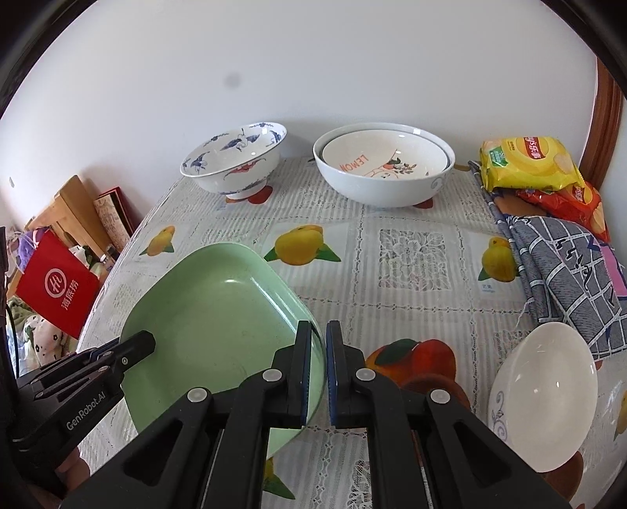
A string stretched from the blue-and-white crane bowl near (235, 157) to the point at (136, 254) would measure 25.4 cm.
The z-distance from the camera to the point at (370, 67) is 29.0 cm.
Between the blue-and-white crane bowl near (235, 157) and the plate near (212, 329), the one that comes first in depth is the plate.
Relative to the camera, the point at (136, 254) sits at a depth of 33.2 cm.
The range from the camera to the point at (280, 374) is 7.8 cm.
The estimated distance from the point at (218, 300) to the plate near (212, 329) is 2.3 cm.
